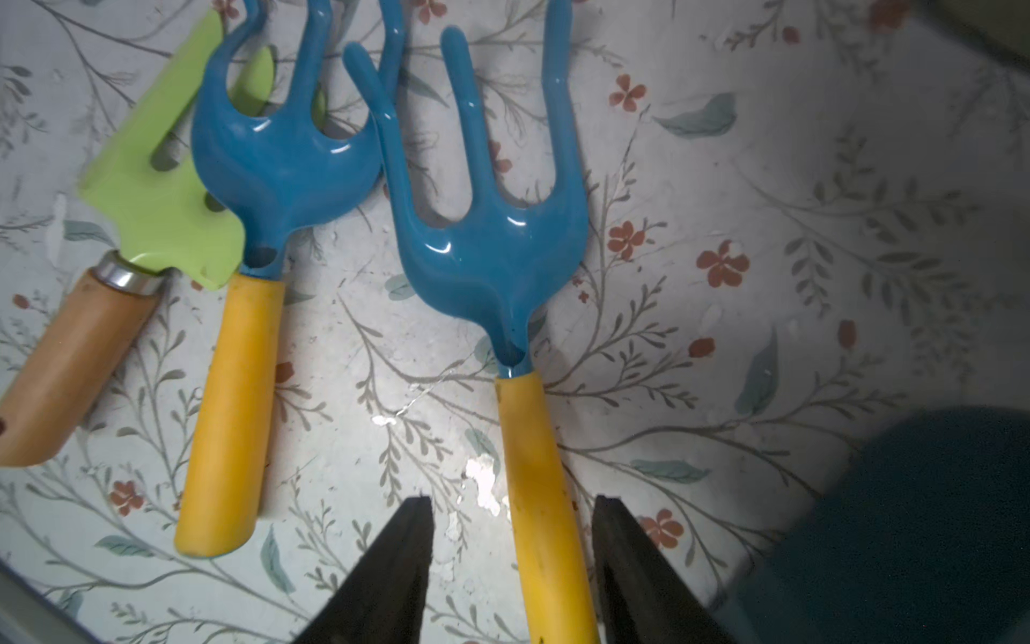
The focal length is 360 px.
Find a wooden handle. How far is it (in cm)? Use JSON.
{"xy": [234, 421], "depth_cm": 13.4}
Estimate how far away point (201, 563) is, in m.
0.162
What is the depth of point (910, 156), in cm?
12.5
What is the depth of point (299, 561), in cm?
15.7
